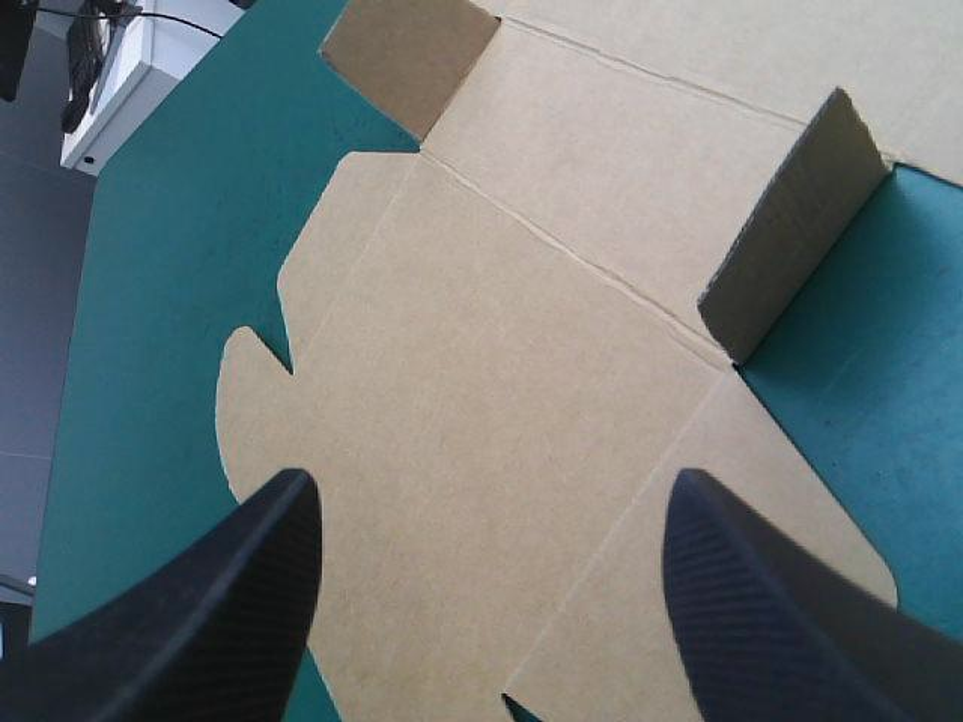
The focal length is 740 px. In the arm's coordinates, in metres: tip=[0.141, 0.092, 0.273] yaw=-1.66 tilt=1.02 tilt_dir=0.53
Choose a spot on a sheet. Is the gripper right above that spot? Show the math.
Sheet: pixel (497, 378)
Where the gripper would land: (873, 596)
Error right in the image ≈ -0.165 m
Error up in the image ≈ 0.113 m
Image right, in the arm's axes = (cos(yaw), sin(yaw)) = (cos(-1.66), sin(-1.66)) = (-0.089, -0.996)
Image up, in the arm's axes = (-sin(yaw), cos(yaw)) = (0.996, -0.089)
Move = error right · image right + error up · image up = -0.165 · (-0.089, -0.996) + 0.113 · (0.996, -0.089) = (0.127, 0.154) m
Goal = tip + move = (0.141, 0.092) + (0.127, 0.154) = (0.268, 0.246) m
Length of the move = √(0.127² + 0.154²) = 0.200 m
Lined up (within 0.02 m)? 0.200 ≥ 0.02, so no
